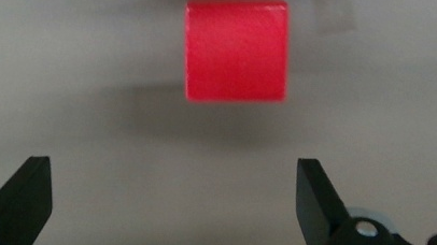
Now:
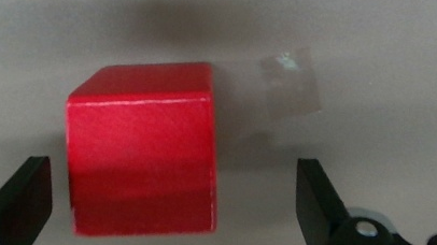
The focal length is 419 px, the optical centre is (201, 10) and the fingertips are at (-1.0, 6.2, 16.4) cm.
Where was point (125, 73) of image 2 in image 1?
out of view
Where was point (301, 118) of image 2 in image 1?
[340, 36]
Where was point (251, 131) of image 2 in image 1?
[303, 42]
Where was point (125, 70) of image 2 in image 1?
out of view
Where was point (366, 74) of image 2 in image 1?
[390, 5]
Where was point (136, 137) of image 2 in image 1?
[235, 32]
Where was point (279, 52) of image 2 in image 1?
out of view
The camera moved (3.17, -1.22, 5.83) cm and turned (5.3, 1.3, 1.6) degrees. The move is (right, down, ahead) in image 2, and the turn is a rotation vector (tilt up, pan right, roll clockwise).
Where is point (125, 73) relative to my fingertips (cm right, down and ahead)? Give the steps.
Same point in image 1: out of view, so can't triangulate
Depth ≈ 16.3 cm
Right of the camera = (x - centre x) · depth / focal length = (125 - 201) · 16.3 / 419 = -3.0 cm
Down from the camera = (y - centre y) · depth / focal length = (73 - 10) · 16.3 / 419 = 2.5 cm
From the fingertips = (right, down, depth) - fingertips = (-3.0, 2.5, 16.3) - (-1.0, 6.2, 16.4) = (-2.0, -3.7, -0.1) cm
Would closing now pinch that exact spot? no
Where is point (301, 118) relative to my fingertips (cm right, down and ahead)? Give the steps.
Same point in image 1: (340, 36)
Lens distortion: small
With the camera's turn undone = (340, 36) rotated by (-5.3, -1.3, -1.6) degrees = (332, 71)
Shift in y = 71 - 118 = -47 px
Pixels from centre = 71 - 10 = 61 px
Depth = (focal length · move down - pixels from centre · move ahead) / shift = (419 · (-1.22) - 61 · 5.83) / (-47) = (-511.18 - 355.63) / (-47) = -866.81 / (-47) = 18.4 cm
Right of the camera = (x - centre x) · depth / focal length = (301 - 201) · 18.4 / 419 = 4.4 cm
Down from the camera = (y - centre y) · depth / focal length = (118 - 10) · 18.4 / 419 = 4.7 cm
From the fingertips = (right, down, depth) - fingertips = (4.4, 4.7, 18.4) - (-1.0, 6.2, 16.4) = (5.4, -1.5, 2.0) cm
Would closing now pinch that exact spot? no
